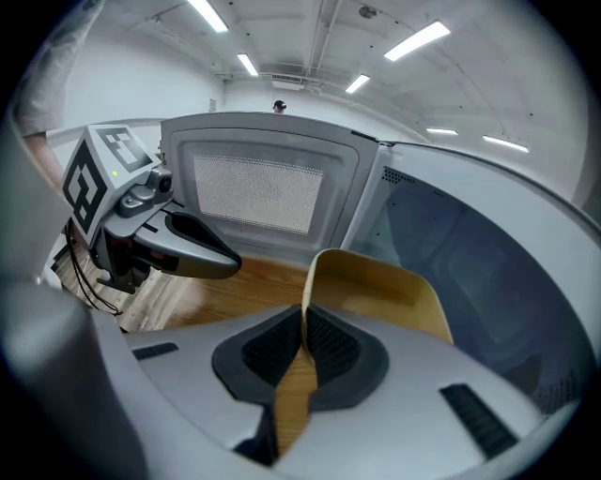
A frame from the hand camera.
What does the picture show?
A gripper holds the rim of a yellow container by a microwave with its door open, while another gripper with black-and-white markers is at the left.

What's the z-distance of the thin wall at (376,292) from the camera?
0.154 metres

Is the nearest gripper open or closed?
Closed on the container's rim

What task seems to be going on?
A yellow container is apparently being put into or taken out of a microwave.

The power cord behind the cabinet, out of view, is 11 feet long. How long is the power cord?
11 feet

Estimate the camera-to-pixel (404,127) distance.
3.612 metres

